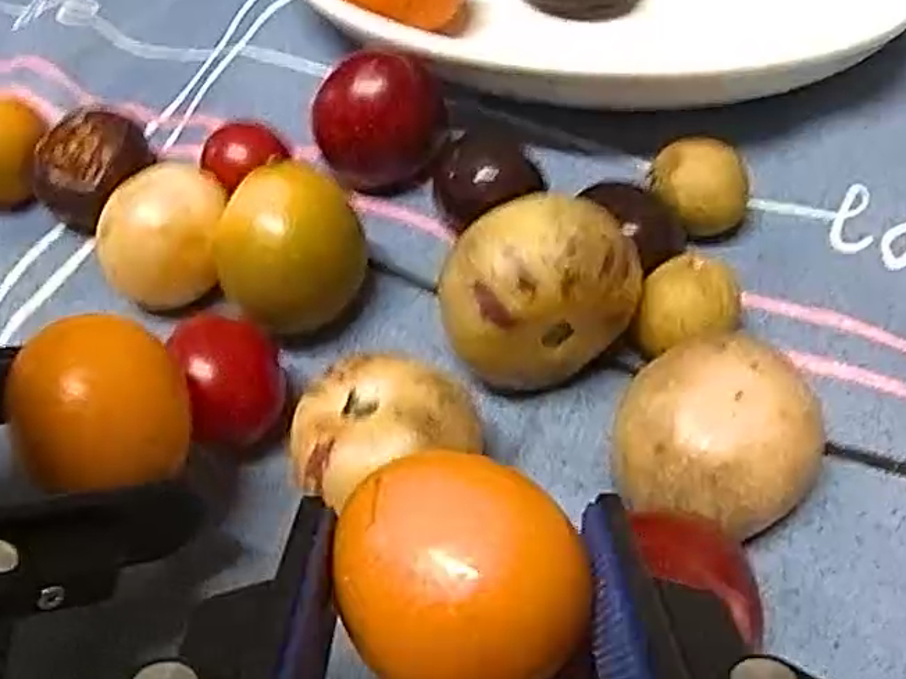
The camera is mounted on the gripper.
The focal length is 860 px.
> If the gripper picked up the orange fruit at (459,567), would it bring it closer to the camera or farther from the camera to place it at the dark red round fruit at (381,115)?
farther
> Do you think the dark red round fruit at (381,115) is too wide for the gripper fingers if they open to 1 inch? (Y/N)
Y
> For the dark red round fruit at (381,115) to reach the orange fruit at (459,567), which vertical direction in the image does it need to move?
down
